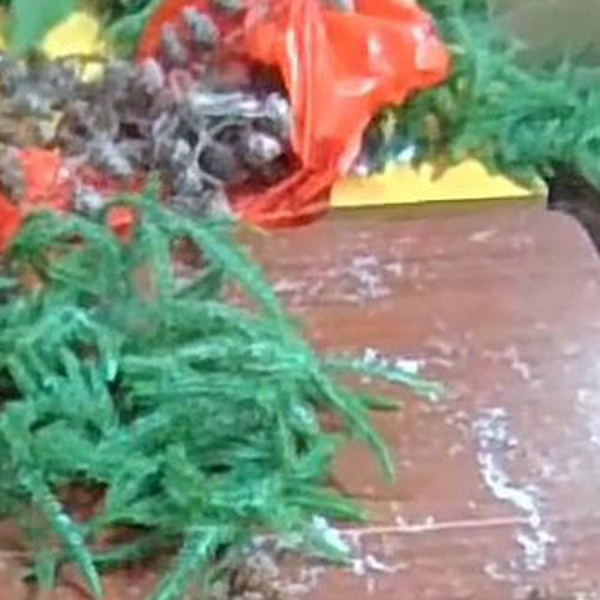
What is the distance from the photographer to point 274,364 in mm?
639

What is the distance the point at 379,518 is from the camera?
24.93 inches

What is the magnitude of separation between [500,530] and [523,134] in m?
0.433

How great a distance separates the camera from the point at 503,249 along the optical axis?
82.7 cm

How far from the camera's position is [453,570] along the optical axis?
60.8 centimetres

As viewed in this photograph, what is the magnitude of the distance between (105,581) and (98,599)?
0.040ft

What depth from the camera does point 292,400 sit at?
0.653 meters

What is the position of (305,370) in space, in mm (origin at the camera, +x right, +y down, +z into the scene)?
(2, 37, 644)

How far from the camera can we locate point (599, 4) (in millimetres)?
1520

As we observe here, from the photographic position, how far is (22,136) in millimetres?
1011

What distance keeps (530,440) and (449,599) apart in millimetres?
119

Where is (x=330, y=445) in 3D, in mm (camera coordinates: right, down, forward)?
(15, 76, 647)

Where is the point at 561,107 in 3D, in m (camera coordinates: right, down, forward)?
(0.197, -0.147, 0.978)

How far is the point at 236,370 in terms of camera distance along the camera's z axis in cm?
63.5

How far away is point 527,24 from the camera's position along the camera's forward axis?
152.8 cm
